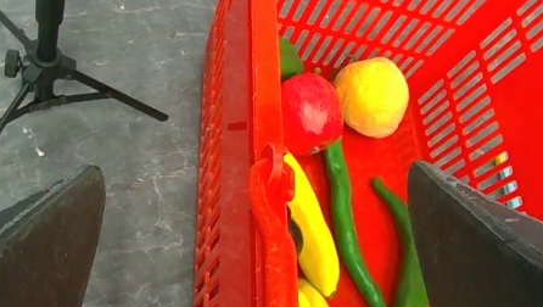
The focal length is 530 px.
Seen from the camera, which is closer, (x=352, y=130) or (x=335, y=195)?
(x=335, y=195)

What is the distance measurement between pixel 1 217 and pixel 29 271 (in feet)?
0.041

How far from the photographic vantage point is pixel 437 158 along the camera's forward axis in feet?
1.845

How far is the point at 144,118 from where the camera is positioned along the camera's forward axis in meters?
0.484

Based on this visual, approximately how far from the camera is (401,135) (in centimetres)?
58.9

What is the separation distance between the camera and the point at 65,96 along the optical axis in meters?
0.445

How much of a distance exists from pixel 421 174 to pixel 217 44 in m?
0.337

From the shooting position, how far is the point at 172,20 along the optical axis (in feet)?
1.811

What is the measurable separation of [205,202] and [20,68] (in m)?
0.177

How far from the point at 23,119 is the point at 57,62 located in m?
0.078

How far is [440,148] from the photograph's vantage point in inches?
22.25

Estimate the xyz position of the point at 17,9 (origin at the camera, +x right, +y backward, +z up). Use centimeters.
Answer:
(-24.1, -48.2, 13.6)

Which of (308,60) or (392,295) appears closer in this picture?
(392,295)

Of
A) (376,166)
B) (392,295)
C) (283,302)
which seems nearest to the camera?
(283,302)

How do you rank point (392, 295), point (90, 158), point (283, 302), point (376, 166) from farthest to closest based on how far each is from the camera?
point (376, 166) → point (392, 295) → point (90, 158) → point (283, 302)

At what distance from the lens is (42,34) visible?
0.358m

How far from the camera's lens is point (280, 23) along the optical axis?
0.520m

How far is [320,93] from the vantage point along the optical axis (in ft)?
1.553

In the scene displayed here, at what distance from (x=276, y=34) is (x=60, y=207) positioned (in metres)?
0.177

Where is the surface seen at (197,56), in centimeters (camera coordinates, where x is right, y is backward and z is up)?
(-7.7, -54.1, 10.1)

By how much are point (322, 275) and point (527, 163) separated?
7.99 inches

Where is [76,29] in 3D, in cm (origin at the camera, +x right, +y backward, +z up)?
(-19.0, -49.9, 12.0)

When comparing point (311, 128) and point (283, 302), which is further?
point (311, 128)
